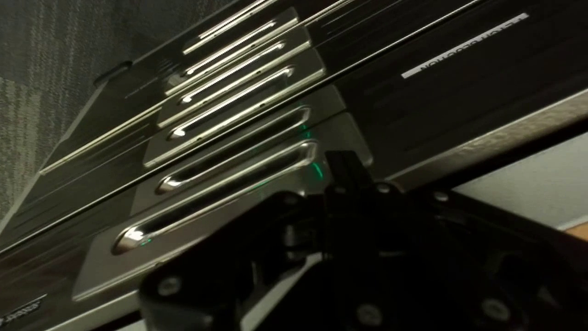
The z-distance from the camera to pixel x=3, y=144 is 122 cm.
From the viewpoint of this photo, pixel x=2, y=140 is 121 cm away.
A straight line from pixel x=3, y=144 to pixel x=2, y=140 would be 2 cm long.
